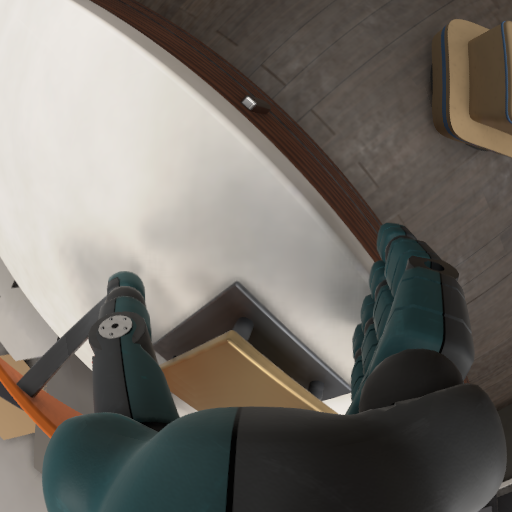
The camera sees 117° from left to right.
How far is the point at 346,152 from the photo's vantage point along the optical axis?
3.142ft

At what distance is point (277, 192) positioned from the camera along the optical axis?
0.18 meters

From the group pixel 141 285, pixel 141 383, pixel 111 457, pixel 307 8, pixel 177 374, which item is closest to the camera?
pixel 111 457

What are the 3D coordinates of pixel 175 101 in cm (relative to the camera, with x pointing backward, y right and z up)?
(-16.5, -6.4, 12.2)

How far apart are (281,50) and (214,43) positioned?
0.32 metres

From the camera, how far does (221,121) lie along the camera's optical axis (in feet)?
0.54

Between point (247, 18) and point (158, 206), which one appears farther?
point (247, 18)

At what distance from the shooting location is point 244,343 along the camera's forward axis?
19.6 cm

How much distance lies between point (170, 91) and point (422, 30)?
1.19 metres

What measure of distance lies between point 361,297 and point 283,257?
0.08 m

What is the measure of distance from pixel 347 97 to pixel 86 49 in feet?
3.24

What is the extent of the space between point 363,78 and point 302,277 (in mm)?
1021

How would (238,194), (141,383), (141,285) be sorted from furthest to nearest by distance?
(238,194), (141,285), (141,383)

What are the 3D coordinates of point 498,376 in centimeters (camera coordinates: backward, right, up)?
(-121.0, 203.6, -101.2)

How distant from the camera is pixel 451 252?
3.254 feet

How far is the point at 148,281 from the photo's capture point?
27.1cm

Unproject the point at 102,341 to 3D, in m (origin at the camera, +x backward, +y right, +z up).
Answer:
(-0.096, -0.071, -0.039)

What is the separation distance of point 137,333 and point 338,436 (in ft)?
0.34

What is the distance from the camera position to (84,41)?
0.15 meters

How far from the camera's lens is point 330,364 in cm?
25.1

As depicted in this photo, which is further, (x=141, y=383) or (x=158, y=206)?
(x=158, y=206)

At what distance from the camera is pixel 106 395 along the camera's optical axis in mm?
71

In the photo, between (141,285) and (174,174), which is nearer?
(141,285)
